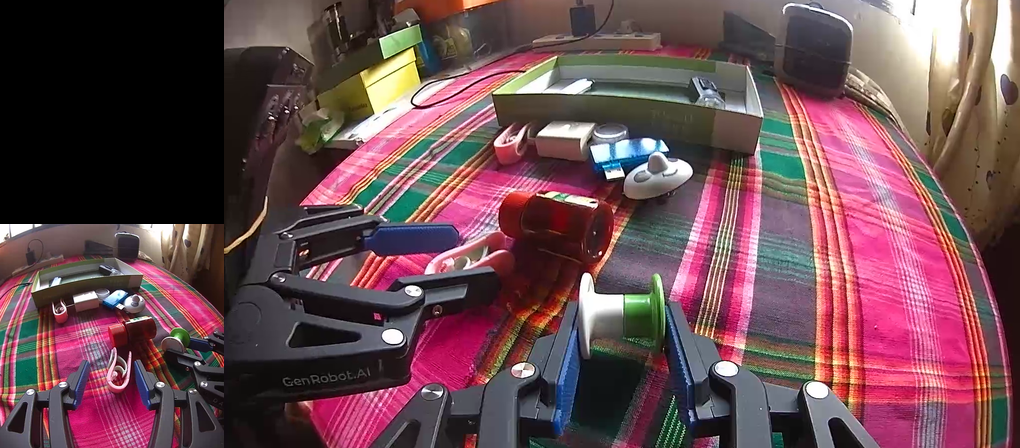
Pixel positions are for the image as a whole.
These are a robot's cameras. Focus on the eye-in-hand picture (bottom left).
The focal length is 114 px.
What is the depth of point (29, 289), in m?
0.236
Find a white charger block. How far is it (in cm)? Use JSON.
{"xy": [86, 300], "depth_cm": 17.2}
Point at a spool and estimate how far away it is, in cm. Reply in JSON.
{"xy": [179, 337], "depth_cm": 12.8}
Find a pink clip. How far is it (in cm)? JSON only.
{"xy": [120, 374], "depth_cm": 11.9}
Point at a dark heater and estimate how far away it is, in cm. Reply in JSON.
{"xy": [127, 247], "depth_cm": 37.2}
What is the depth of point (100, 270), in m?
0.288
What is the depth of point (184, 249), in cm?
44.9
